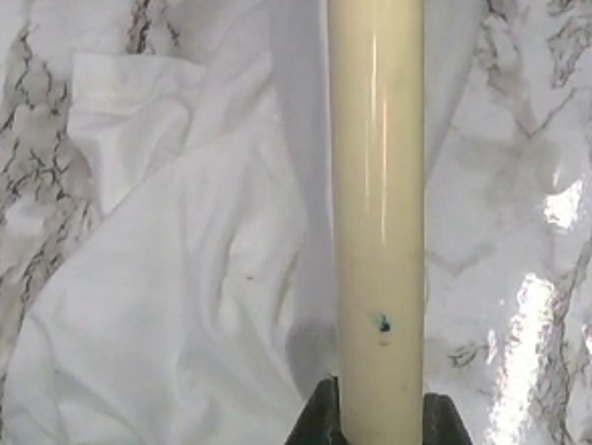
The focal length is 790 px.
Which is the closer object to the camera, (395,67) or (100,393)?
(395,67)

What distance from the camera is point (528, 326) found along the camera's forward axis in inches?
13.74

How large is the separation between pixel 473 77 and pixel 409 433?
31.3cm

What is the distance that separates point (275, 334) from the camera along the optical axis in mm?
321

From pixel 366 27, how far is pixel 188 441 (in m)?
0.243

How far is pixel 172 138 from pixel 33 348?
0.328 feet

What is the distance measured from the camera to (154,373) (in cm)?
31.9

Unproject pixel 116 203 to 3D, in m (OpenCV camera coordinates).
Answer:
(-0.072, -0.007, 0.342)

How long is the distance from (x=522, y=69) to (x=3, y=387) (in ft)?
0.907

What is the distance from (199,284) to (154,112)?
7.9 cm

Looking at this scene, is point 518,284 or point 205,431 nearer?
point 205,431

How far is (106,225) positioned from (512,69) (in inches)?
8.16

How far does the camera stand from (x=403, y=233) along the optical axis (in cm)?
10.1

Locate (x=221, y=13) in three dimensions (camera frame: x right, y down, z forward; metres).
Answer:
(-0.033, -0.097, 0.396)

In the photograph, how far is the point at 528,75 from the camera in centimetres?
39.2

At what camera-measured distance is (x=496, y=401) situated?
1.106ft

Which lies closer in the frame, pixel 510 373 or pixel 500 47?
pixel 510 373

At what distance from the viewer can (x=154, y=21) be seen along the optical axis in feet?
1.289

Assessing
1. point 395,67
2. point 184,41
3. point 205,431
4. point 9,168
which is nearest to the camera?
point 395,67

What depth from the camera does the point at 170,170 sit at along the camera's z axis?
33.1 cm

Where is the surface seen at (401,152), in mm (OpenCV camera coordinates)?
(13, -9, 100)

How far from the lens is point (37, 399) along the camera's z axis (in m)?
0.326

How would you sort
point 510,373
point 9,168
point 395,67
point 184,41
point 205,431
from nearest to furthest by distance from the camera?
point 395,67 → point 205,431 → point 510,373 → point 9,168 → point 184,41
